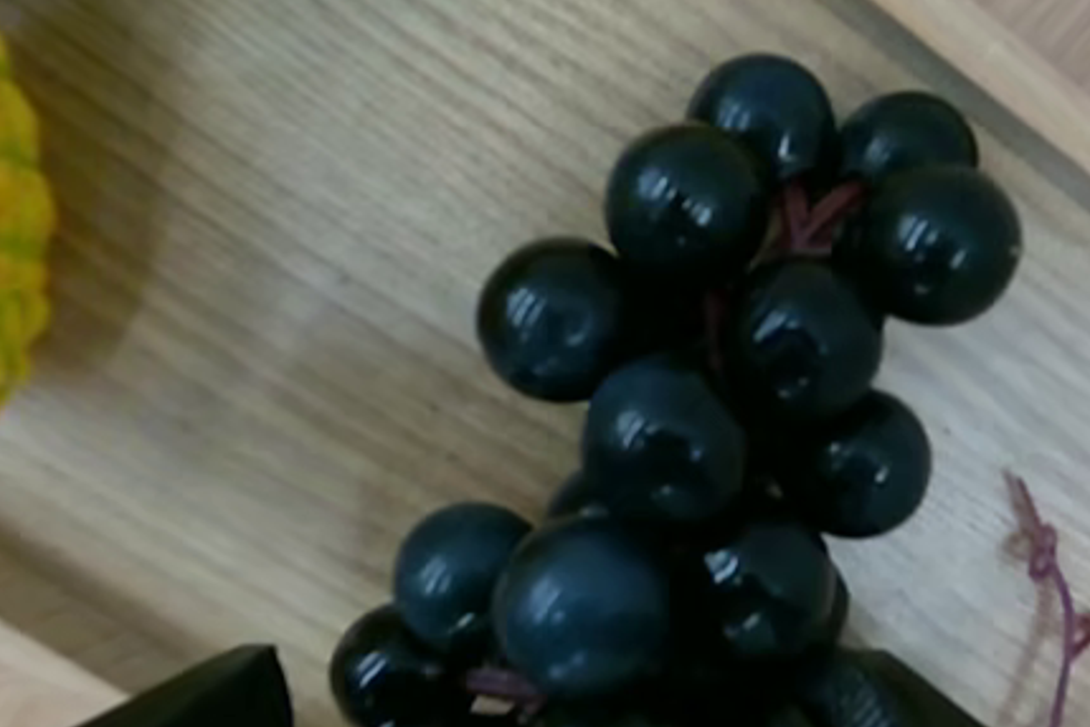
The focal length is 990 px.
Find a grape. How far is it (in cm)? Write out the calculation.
Position in the image: (695, 449)
Edges: (586, 424), (746, 455)
Size in pixels = √((746 - 586)² + (455 - 424)²) = 163 px
Actual size ≈ 1.9 cm
Distance from the camera = focal length × actual size / size in pixels = 990 × 1.9 / 163 = 11.5 cm
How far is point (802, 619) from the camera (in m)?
0.123
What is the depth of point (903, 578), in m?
0.166
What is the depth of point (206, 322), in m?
0.153
